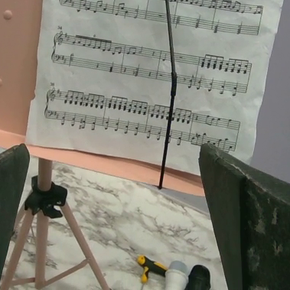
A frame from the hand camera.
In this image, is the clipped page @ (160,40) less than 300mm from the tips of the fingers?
yes
